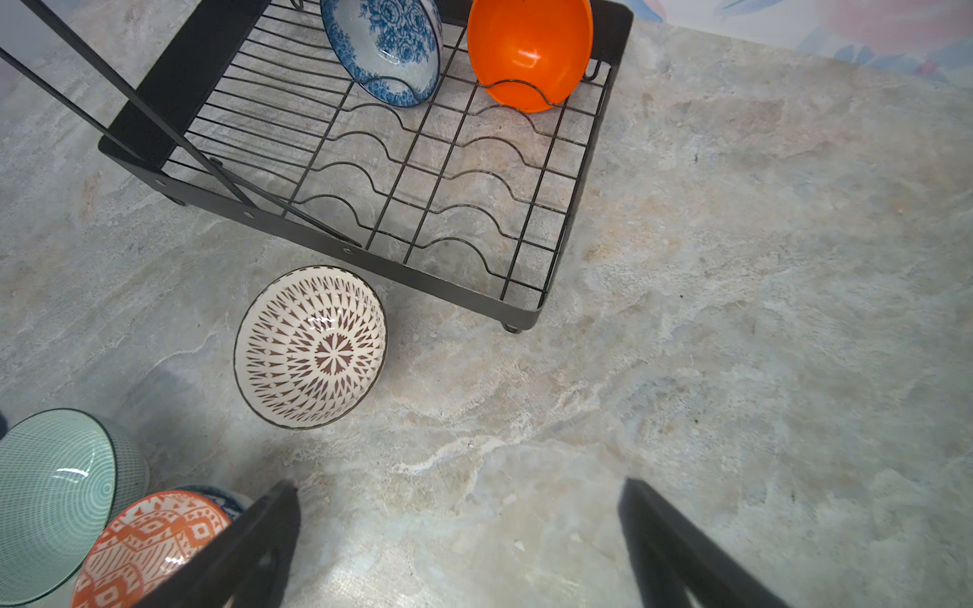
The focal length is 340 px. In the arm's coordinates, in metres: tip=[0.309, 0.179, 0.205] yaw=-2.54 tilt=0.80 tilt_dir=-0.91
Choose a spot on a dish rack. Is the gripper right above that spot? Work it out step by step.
Dish rack: pixel (434, 193)
Going straight down, the gripper lands at: (471, 451)
Offset right in the image ~ -0.033 m
Offset up in the image ~ 0.218 m
Image right, in the arm's axes = (cos(yaw), sin(yaw)) = (cos(-2.54), sin(-2.54)) = (-0.824, -0.566)
Image up, in the arm's axes = (-sin(yaw), cos(yaw)) = (0.566, -0.824)
Move = offset right * image right + offset up * image up = -0.033 * (-0.824, -0.566) + 0.218 * (0.566, -0.824) = (0.151, -0.161) m
New position = tip + move = (0.309, 0.179) + (0.151, -0.161) = (0.460, 0.018) m
Length of the move = sqrt(0.151**2 + (-0.161)**2) = 0.221 m
Lined up (within 0.02 m)? 0.221 >= 0.02, so no
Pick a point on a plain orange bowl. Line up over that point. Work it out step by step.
Plain orange bowl: pixel (528, 39)
Going straight down, the gripper lands at: (471, 451)
Offset right in the image ~ 0.060 m
Offset up in the image ~ 0.335 m
Image right, in the arm's axes = (cos(yaw), sin(yaw)) = (cos(-2.54), sin(-2.54)) = (-0.824, -0.566)
Image up, in the arm's axes = (-sin(yaw), cos(yaw)) = (0.566, -0.824)
Move = offset right * image right + offset up * image up = 0.060 * (-0.824, -0.566) + 0.335 * (0.566, -0.824) = (0.140, -0.310) m
New position = tip + move = (0.309, 0.179) + (0.140, -0.310) = (0.449, -0.131) m
Length of the move = sqrt(0.140**2 + (-0.310)**2) = 0.340 m
Already lined up (within 0.02 m)? 0.340 >= 0.02, so no
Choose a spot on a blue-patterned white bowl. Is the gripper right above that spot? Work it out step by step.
Blue-patterned white bowl: pixel (383, 34)
Going straight down, the gripper lands at: (471, 451)
Offset right in the image ~ -0.082 m
Offset up in the image ~ 0.370 m
Image right, in the arm's axes = (cos(yaw), sin(yaw)) = (cos(-2.54), sin(-2.54)) = (-0.824, -0.566)
Image up, in the arm's axes = (-sin(yaw), cos(yaw)) = (0.566, -0.824)
Move = offset right * image right + offset up * image up = -0.082 * (-0.824, -0.566) + 0.370 * (0.566, -0.824) = (0.277, -0.258) m
New position = tip + move = (0.309, 0.179) + (0.277, -0.258) = (0.586, -0.079) m
Length of the move = sqrt(0.277**2 + (-0.258)**2) = 0.379 m
Lined up (within 0.02 m)? 0.379 >= 0.02, so no
